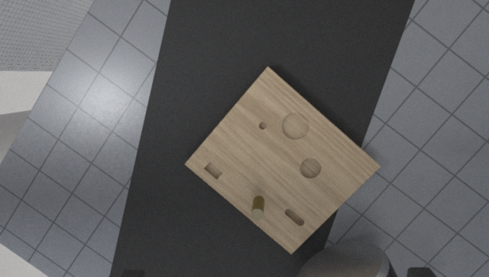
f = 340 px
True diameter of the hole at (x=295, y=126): 1 inch
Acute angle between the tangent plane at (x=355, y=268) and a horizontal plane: 90 deg
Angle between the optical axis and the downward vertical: 12 deg
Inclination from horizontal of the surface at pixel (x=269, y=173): 0 deg
